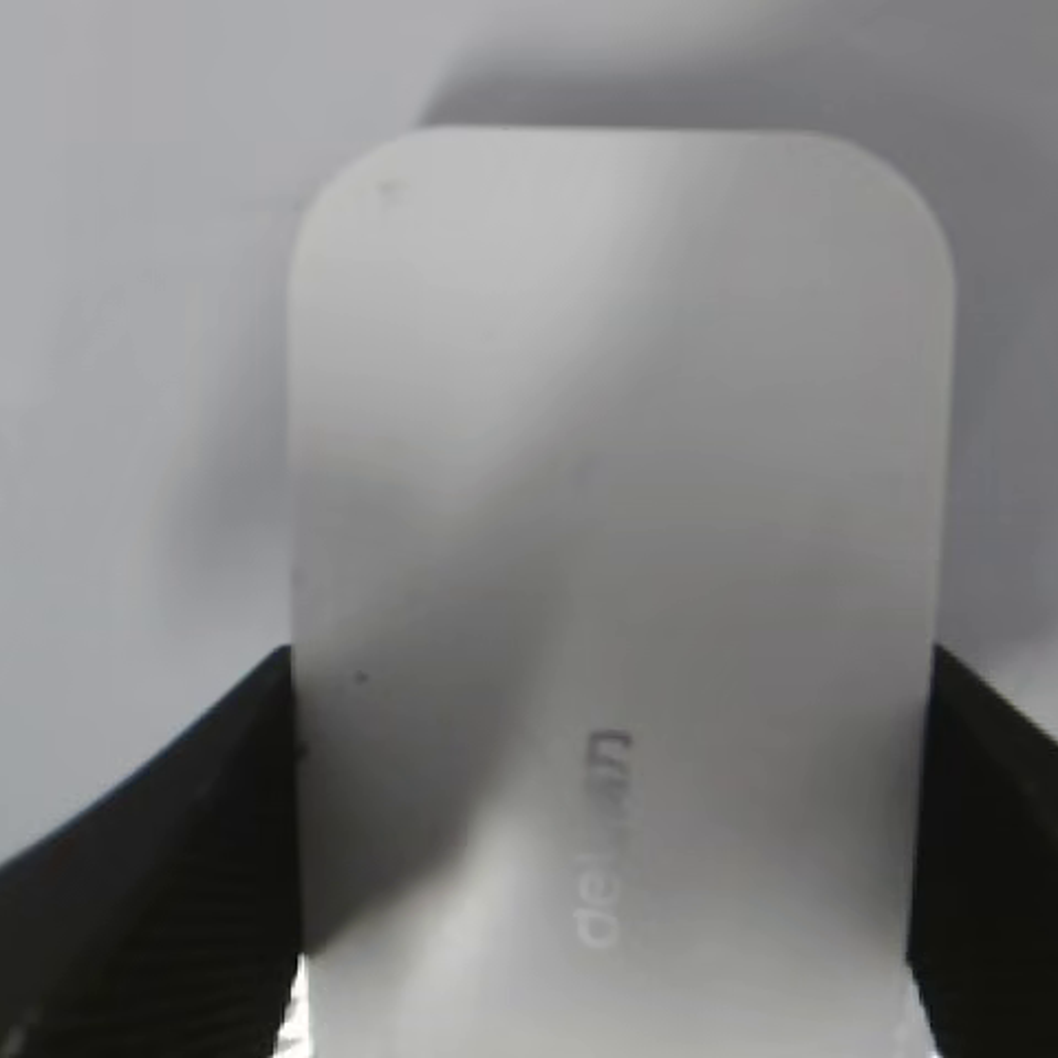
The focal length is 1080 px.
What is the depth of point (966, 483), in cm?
13.2
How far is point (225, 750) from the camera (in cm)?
9.4
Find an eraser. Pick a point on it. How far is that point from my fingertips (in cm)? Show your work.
Where the fingertips would meet: at (602, 715), depth ≈ 12.1 cm
Eraser: at (620, 576), depth ≈ 9.8 cm
Ahead = object depth - fingertip depth = 9.8 - 12.1 = -2.3 cm
Right of the fingertips ≈ 0.2 cm
Down from the fingertips ≈ -1.7 cm
Straight-line distance = sqrt(ahead^2 + right^2 + down^2) = sqrt((-2.3)^2 + 0.2^2 + (-1.7)^2) = 2.9 cm
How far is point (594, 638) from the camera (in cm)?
9.9
